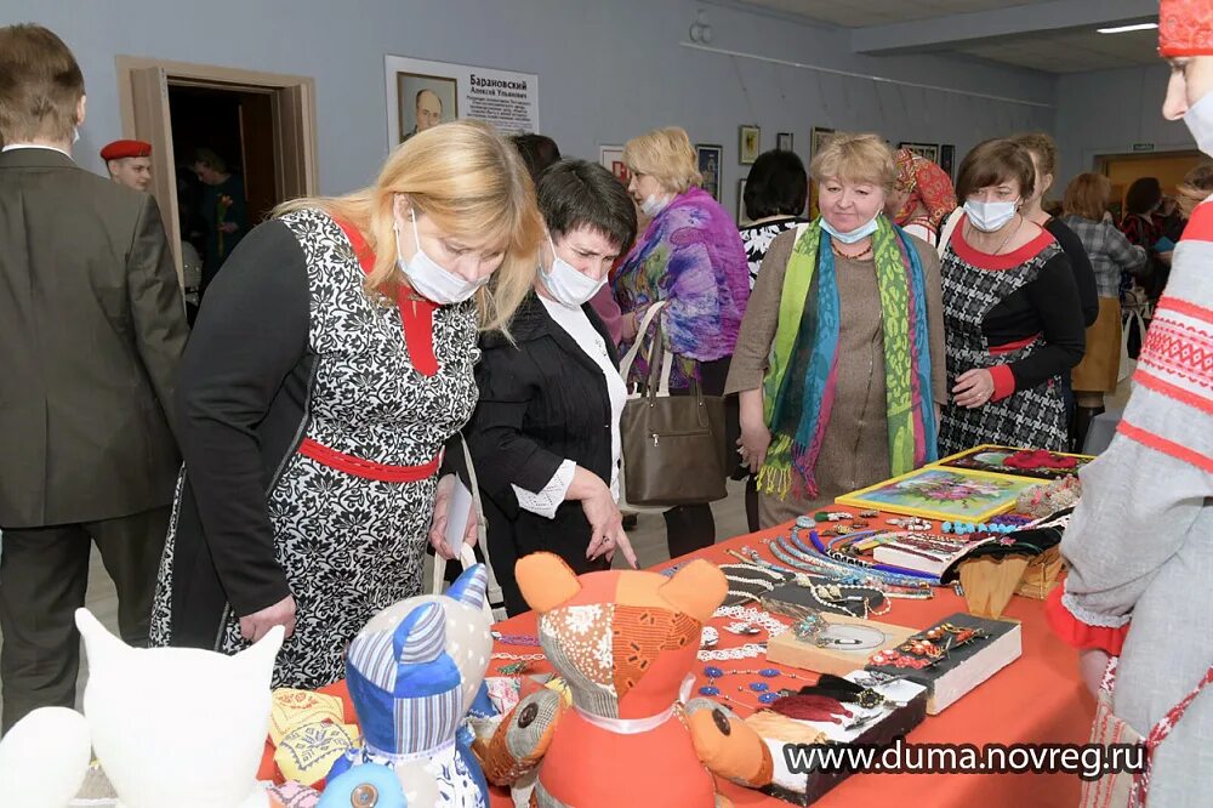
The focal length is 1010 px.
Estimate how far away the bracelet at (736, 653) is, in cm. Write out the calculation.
Endpoints: (698, 657), (766, 649)
Physical size ≈ 9.7 cm
Apparent size = sqrt((766 - 698)^2 + (657 - 649)^2) = 68 px
Distance from the camera = focal length * physical size / apparent size = 1010 * 9.7 / 68 = 144.1 cm
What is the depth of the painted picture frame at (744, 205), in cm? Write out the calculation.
Endpoints: (741, 178), (745, 226)
Physical size ≈ 37.7 cm
Apparent size = sqrt((745 - 741)^2 + (226 - 178)^2) = 48 px
Distance from the camera = focal length * physical size / apparent size = 1010 * 37.7 / 48 = 793.3 cm
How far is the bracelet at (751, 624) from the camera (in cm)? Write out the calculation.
Endpoints: (715, 619), (788, 626)
Physical size ≈ 11.3 cm
Apparent size = sqrt((788 - 715)^2 + (626 - 619)^2) = 73 px
Distance from the camera = focal length * physical size / apparent size = 1010 * 11.3 / 73 = 156.3 cm
